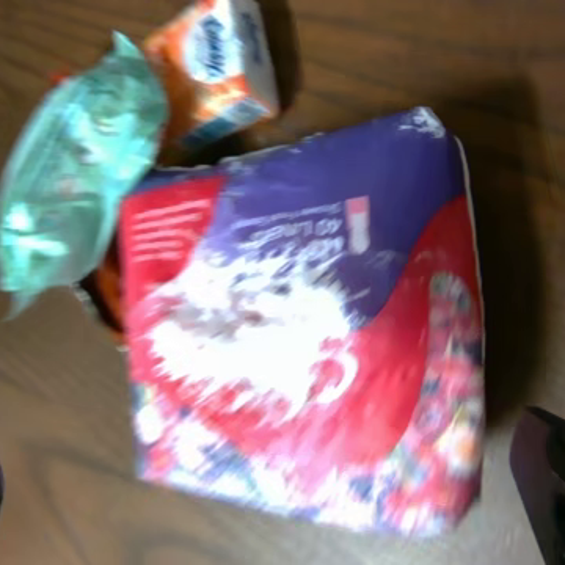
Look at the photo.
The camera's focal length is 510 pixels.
Determine the left-right offset of the packet located at (302, 291) from the fingertips. Roughly is fine.
Right 2 centimeters
Does the orange-and-white pack lie closer than 10 centimeters to the tips of the claw? (Y/N)
N
How far is it, along the gripper's heading, from the fingertips to the packet located at (302, 291)? Roughly is fine.
6 centimeters
